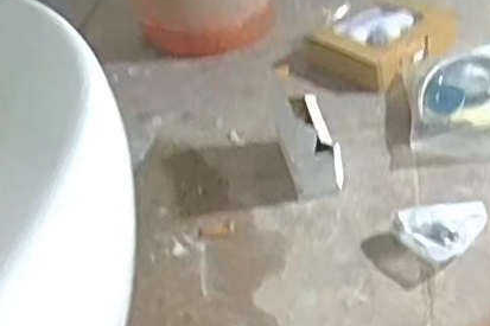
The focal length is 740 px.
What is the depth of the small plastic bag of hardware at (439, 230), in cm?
72.0
